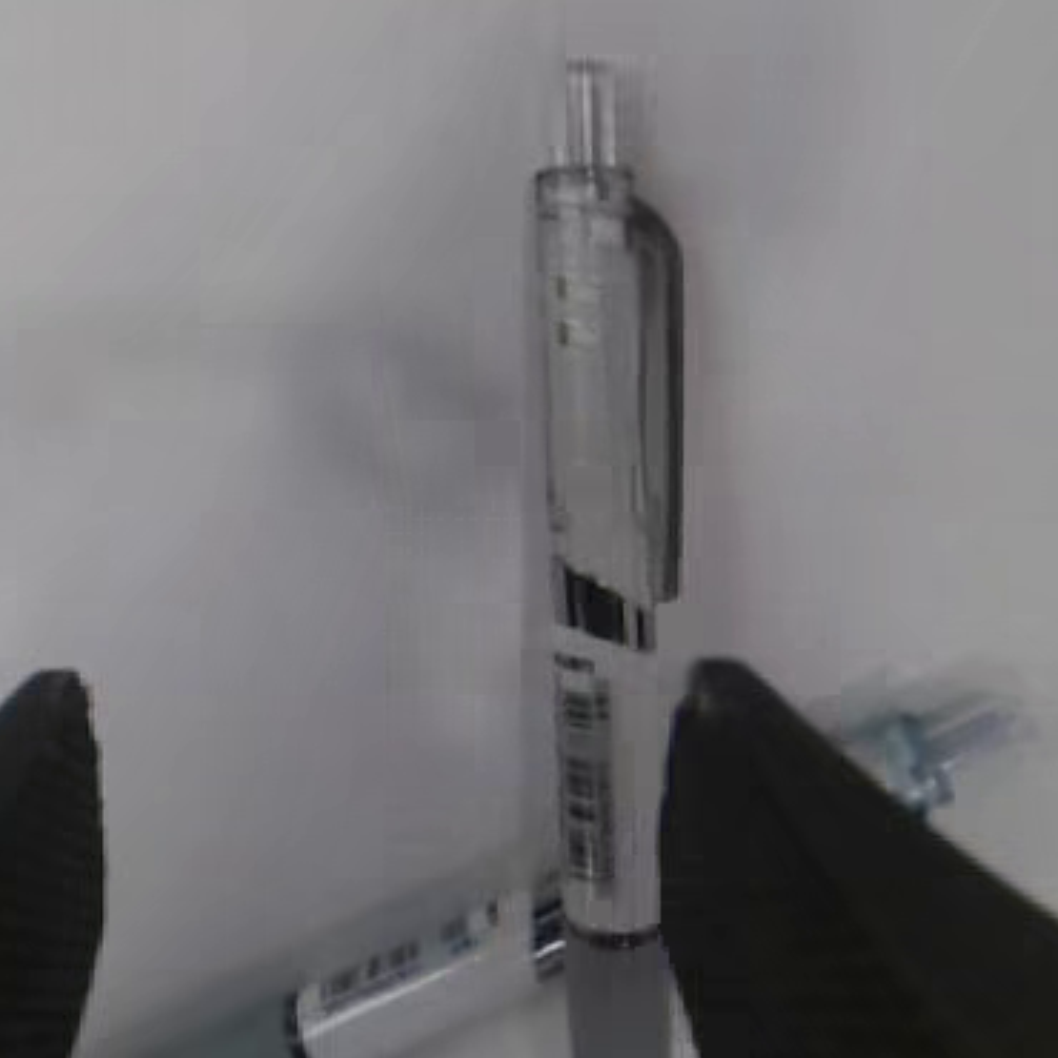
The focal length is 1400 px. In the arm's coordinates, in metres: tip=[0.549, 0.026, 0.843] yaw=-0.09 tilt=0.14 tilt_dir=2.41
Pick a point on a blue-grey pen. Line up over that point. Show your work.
Blue-grey pen: pixel (607, 258)
Where the gripper would land: (413, 486)
Error right in the picture ~ 0.020 m
Error up in the picture ~ 0.030 m
Picture right, in the arm's axes = (cos(yaw), sin(yaw)) = (cos(-0.09), sin(-0.09)) = (0.996, -0.090)
Picture up, in the arm's axes = (-sin(yaw), cos(yaw)) = (0.090, 0.996)
Move = error right * picture right + error up * picture up = 0.020 * (0.996, -0.090) + 0.030 * (0.090, 0.996) = (0.023, 0.028) m
Goal = tip + move = (0.549, 0.026) + (0.023, 0.028) = (0.572, 0.054) m
Length of the move = sqrt(0.023**2 + 0.028**2) = 0.036 m
Lined up before the move (within 0.02 m)? 0.036 >= 0.02, so no
